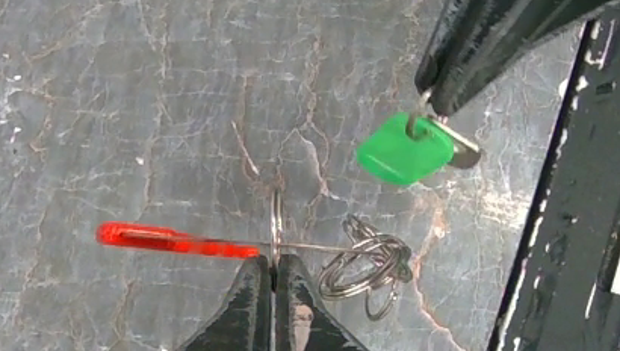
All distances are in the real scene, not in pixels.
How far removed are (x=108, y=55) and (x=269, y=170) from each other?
0.117 m

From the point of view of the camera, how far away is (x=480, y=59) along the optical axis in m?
0.160

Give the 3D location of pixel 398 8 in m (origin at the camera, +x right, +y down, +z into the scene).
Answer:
(0.051, -0.097, 0.383)

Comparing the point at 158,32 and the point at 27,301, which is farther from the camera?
the point at 158,32

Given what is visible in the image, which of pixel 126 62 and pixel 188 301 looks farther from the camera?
pixel 126 62

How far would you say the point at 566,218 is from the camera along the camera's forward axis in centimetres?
36.0

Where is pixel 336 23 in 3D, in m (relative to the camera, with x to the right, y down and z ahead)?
(0.015, -0.088, 0.381)

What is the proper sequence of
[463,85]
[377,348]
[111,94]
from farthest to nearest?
[111,94], [377,348], [463,85]

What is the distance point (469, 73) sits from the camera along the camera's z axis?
0.535ft

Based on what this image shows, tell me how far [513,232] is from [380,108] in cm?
9.9

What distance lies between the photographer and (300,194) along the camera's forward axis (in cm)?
36.1

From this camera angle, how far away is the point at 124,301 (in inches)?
13.73

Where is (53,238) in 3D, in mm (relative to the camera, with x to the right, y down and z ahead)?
(-142, 35, 355)

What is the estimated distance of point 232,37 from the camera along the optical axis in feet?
1.242

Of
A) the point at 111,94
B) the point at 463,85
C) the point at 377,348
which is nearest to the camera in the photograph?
the point at 463,85

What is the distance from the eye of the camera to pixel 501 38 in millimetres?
156

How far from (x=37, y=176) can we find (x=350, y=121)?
179mm

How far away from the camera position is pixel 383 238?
357 millimetres

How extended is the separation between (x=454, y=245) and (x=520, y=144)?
0.069 metres

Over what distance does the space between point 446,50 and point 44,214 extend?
0.889 ft

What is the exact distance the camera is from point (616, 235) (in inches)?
14.11

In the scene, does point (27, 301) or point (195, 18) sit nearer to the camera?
point (27, 301)
